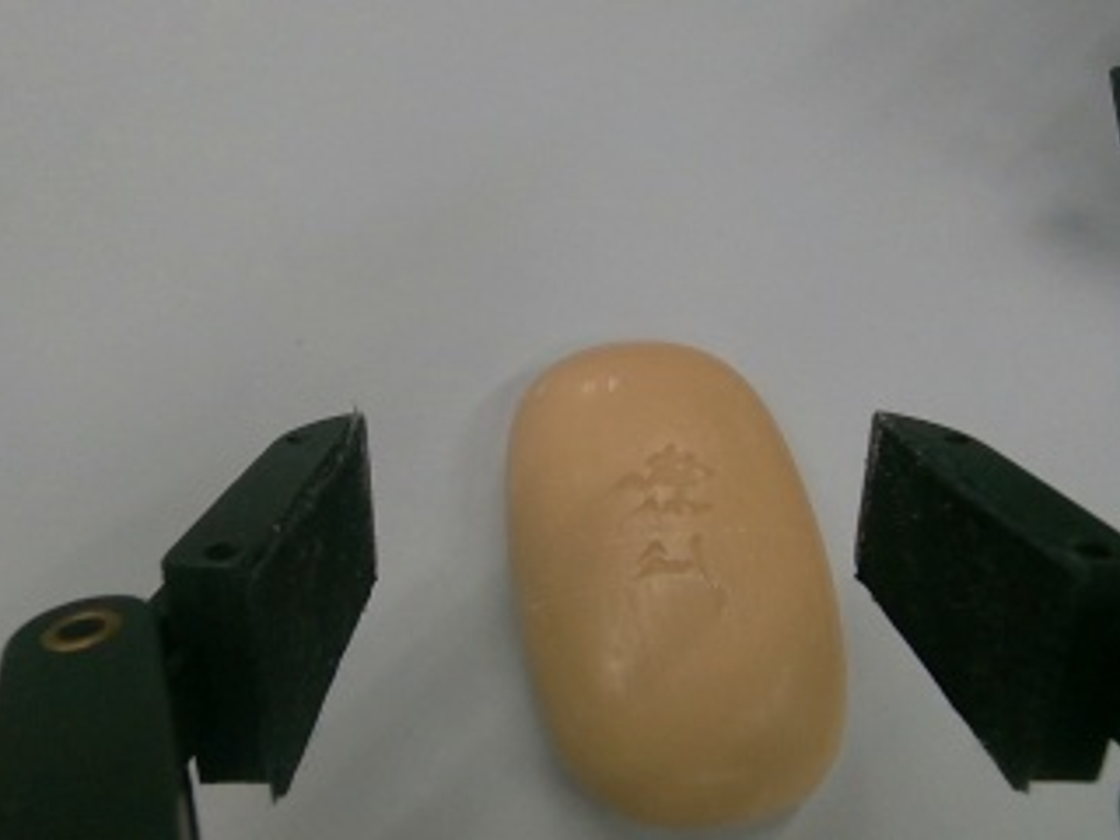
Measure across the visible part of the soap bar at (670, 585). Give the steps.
True span ≈ 5.5 cm
Edges: (520, 615), (822, 555)
Apparent span = √((822 - 520)² + (615 - 555)²) = 308 px
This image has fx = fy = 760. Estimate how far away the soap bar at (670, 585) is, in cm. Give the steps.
Distance = focal length · true span / apparent span = 760 · 5.5 / 308 = 13.6 cm
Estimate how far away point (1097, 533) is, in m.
0.07
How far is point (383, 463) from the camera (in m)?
0.16
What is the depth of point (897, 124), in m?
0.22
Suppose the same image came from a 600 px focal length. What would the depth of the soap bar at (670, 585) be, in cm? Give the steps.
Distance = focal length · true span / apparent span = 600 · 5.5 / 308 = 10.7 cm
